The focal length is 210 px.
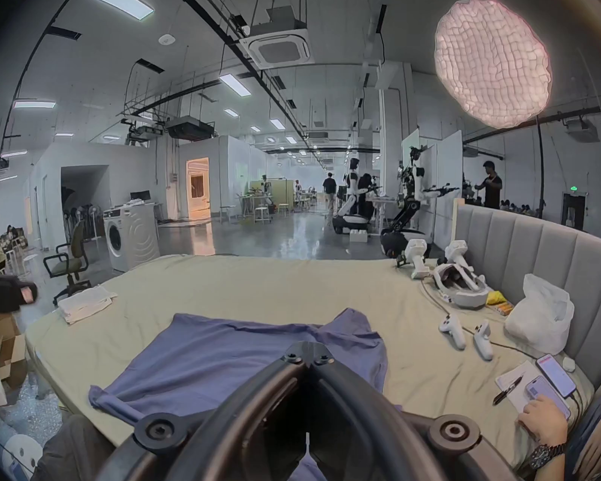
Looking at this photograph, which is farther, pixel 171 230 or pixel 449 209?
pixel 171 230

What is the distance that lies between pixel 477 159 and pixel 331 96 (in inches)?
262.66

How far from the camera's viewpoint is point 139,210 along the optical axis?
2.234 m

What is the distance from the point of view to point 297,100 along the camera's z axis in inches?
294.79

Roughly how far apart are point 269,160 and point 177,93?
4.265 metres

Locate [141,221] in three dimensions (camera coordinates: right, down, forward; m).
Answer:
(-2.073, -0.270, 2.291)

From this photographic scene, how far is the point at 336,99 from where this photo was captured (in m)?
7.211

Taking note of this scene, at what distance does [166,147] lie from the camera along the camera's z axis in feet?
21.223

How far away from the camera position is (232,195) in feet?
23.934

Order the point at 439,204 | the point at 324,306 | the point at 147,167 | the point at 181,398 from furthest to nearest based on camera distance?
the point at 147,167 > the point at 439,204 > the point at 324,306 > the point at 181,398

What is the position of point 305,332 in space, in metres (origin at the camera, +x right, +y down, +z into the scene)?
(0.011, 0.246, 0.538)

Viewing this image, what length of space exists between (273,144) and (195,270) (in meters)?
7.809

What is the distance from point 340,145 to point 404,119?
9.743ft

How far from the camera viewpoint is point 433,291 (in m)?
0.755

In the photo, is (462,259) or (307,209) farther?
(307,209)

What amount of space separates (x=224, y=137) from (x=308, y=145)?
10.147 feet

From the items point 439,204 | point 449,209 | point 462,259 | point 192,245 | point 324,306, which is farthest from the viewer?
point 192,245

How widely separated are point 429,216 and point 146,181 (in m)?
8.900

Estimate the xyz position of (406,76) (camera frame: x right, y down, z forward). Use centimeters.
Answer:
(317.9, -512.4, 478.1)

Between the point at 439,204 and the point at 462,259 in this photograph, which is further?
the point at 439,204

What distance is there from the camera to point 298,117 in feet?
25.691

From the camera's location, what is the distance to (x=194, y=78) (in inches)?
199.67

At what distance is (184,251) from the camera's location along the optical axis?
135.27 inches
